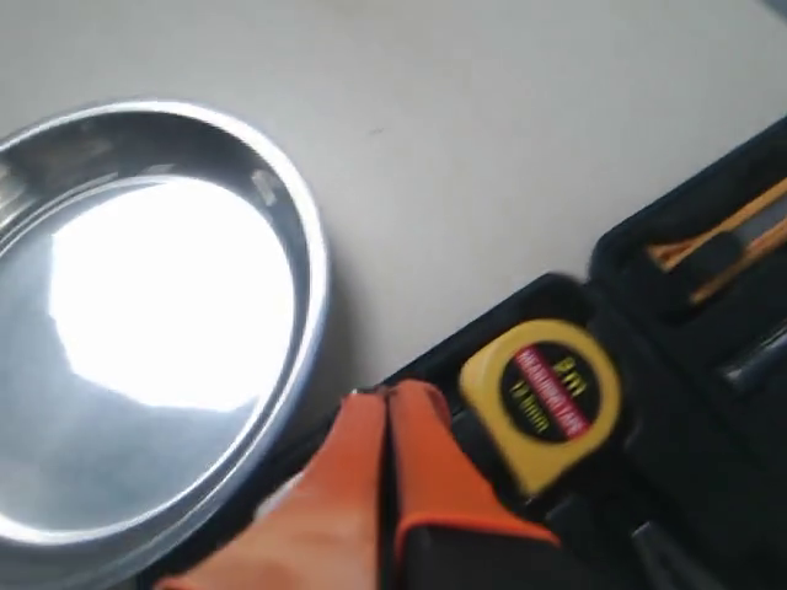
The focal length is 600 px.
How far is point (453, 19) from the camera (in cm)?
37.8
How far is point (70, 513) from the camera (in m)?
0.27
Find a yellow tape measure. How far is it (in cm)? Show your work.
Position in the image: (547, 393)
Endpoints: (508, 331), (584, 455)
Span in the image = sqrt((584 - 508)**2 + (455 - 331)**2) = 145 px
Physical span ~ 5.7 cm
Depth = focal length * physical span / span in the image = 600 * 5.7 / 145 = 23.6 cm
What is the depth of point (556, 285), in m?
0.27
